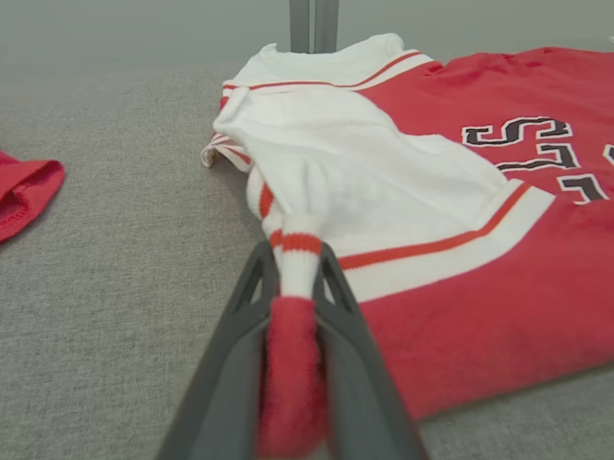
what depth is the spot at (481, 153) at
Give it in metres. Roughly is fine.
0.23 m
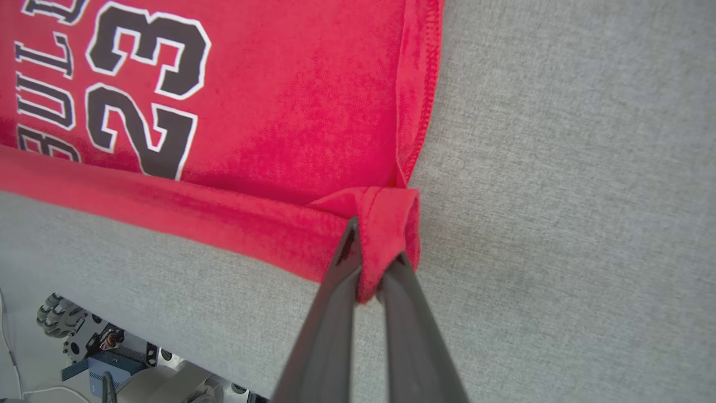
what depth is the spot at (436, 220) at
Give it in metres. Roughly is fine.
0.14 m
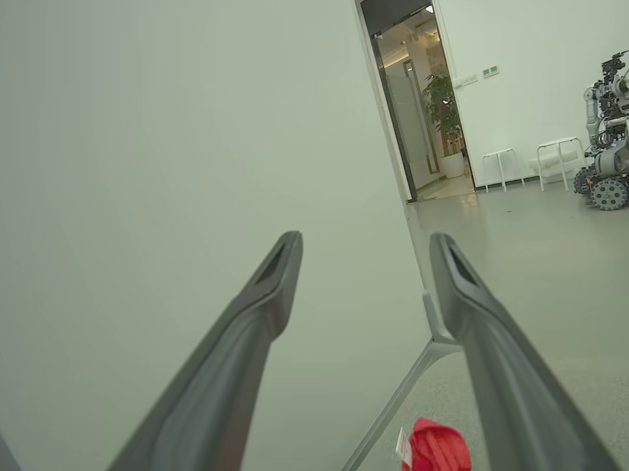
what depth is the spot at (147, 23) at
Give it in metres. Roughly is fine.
0.53 m
